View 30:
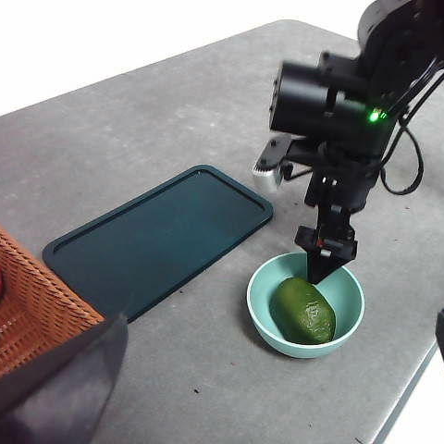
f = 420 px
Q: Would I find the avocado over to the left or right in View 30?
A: right
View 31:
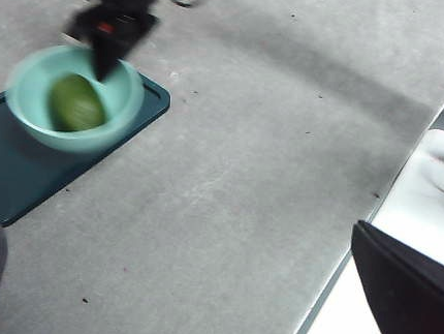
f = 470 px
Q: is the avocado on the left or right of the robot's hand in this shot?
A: left
